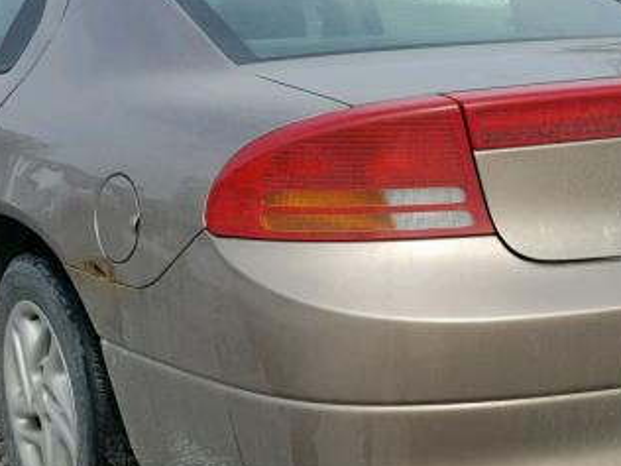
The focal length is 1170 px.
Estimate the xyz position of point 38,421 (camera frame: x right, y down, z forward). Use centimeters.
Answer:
(-63, 43, 270)

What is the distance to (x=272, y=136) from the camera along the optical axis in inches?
76.7

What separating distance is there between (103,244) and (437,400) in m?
0.74

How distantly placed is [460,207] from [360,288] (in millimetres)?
211

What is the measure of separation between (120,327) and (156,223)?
0.85 ft

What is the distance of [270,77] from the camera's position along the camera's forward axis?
2.17 metres

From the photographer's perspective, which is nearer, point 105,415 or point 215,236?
point 215,236

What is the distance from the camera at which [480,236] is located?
74.2 inches

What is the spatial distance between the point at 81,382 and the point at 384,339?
83 cm

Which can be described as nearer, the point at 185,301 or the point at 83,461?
the point at 185,301

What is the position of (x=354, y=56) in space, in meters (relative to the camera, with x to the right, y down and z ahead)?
(0.09, -0.35, 2.34)

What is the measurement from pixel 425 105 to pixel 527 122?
0.57 feet

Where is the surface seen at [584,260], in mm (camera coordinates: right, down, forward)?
(455, 46, 1930)

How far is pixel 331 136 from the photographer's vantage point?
1.90m

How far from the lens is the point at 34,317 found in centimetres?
264

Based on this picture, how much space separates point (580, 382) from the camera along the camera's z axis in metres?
1.91

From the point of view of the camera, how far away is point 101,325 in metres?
2.29

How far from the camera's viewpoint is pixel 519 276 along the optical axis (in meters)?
1.88

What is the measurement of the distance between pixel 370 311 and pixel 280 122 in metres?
0.36

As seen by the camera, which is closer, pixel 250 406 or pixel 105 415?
pixel 250 406

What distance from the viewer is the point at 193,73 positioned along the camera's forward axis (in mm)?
2279
